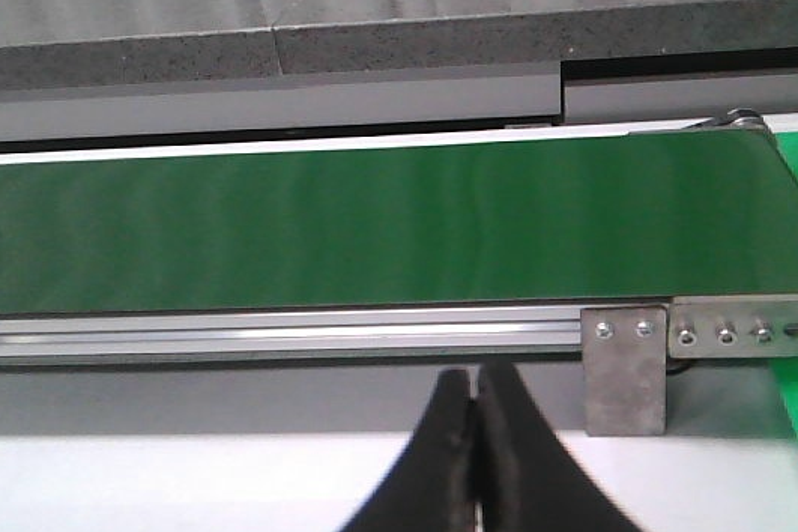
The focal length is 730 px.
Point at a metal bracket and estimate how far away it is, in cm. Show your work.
Position in the image: (622, 338)
Edge pixels: (583, 370), (665, 370)
Span in the image = 665 - 583 = 82 px
Real span ≈ 3.3 cm
Distance = focal length * real span / span in the image = 730 * 3.3 / 82 = 29.4 cm
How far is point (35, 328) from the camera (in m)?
0.33
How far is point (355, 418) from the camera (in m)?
0.35
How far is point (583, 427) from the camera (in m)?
0.33
